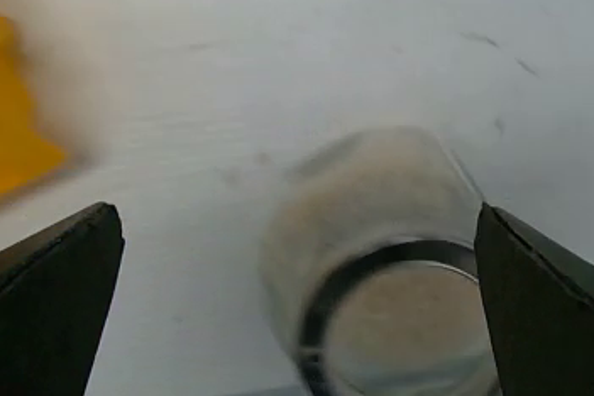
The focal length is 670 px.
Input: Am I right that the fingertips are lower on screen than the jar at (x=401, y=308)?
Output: No.
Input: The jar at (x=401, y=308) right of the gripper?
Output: Yes.
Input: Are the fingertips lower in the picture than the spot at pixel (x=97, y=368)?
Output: No.
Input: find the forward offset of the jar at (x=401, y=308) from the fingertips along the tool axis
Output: The jar at (x=401, y=308) is 0.6 cm ahead.
